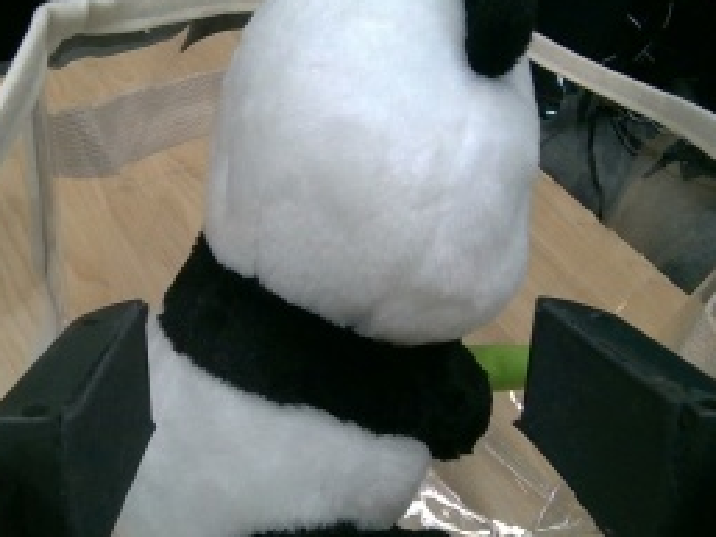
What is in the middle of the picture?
It is a black and white plush panda.
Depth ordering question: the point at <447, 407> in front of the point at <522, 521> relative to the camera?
Yes.
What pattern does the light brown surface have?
It has a wood grain pattern.
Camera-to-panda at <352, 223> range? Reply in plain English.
The camera is separated from the panda at <352, 223> by 14.3 centimetres.
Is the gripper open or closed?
The gripper is open.
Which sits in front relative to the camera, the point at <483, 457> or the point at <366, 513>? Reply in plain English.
Of the point at <483, 457> and the point at <366, 513>, the one in front from the camera's view is the point at <366, 513>.
